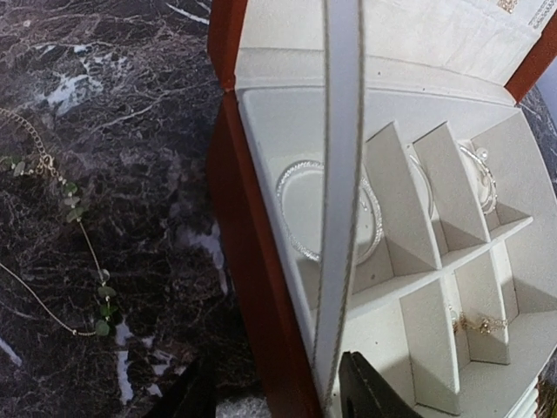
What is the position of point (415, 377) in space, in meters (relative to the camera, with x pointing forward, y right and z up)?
(0.140, 0.083, -0.096)

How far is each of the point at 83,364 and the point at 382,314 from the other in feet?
0.49

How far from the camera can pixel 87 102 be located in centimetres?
13.3

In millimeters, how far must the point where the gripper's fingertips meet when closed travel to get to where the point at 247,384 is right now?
42

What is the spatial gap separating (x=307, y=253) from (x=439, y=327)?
0.258ft

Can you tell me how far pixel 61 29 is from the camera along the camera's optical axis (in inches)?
5.43

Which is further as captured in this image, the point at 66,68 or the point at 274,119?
the point at 66,68

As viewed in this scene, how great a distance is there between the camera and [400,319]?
0.15 m

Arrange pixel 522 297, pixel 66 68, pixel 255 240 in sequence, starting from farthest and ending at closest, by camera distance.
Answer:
pixel 522 297 → pixel 66 68 → pixel 255 240

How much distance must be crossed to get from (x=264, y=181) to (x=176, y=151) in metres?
0.08

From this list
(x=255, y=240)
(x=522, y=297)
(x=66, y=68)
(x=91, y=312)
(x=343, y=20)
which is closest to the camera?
(x=343, y=20)

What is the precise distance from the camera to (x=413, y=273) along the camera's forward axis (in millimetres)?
141

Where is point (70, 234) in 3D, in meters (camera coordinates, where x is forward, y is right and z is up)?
(0.115, -0.092, -0.011)

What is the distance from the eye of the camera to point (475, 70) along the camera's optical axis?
0.480ft

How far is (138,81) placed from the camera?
0.14 m

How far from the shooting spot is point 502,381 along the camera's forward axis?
115mm

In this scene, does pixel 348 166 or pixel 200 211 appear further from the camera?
pixel 200 211

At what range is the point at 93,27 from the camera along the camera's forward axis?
14.5 centimetres

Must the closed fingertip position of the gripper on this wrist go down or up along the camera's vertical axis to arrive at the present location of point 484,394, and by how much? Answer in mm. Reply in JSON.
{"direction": "down", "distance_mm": 47}

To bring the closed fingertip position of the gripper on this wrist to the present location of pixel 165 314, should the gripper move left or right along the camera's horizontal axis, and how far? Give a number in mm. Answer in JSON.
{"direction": "left", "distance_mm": 49}

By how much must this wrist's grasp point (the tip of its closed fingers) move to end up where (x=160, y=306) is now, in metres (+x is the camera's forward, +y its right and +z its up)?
(0.028, -0.051, 0.011)

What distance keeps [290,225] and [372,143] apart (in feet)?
0.21

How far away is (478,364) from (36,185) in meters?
0.28

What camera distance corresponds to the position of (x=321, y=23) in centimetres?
9.7

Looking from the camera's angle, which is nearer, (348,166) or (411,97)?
(348,166)

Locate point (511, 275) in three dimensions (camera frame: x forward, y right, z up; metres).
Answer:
(0.194, 0.206, -0.056)

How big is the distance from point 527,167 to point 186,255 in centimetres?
24.5
